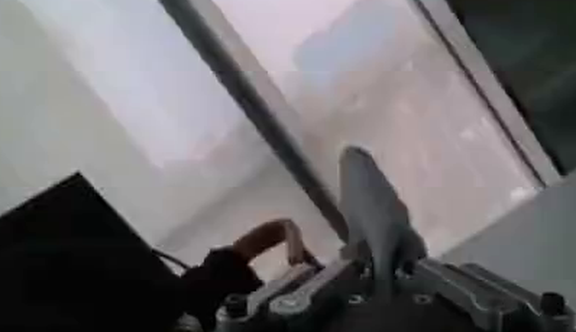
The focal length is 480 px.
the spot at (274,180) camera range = 74.3 in.
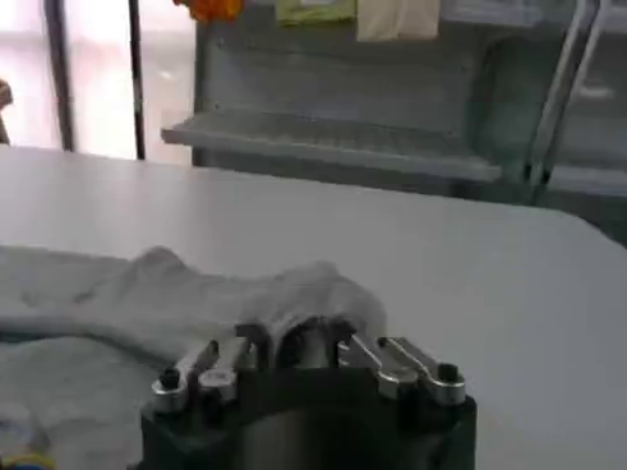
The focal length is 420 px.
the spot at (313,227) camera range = 17.9 in.
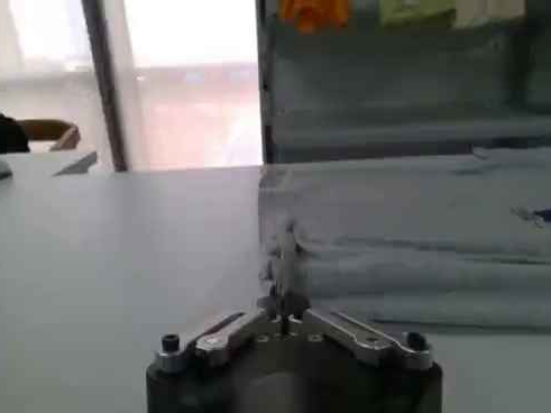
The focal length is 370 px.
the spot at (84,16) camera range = 59.2 in.
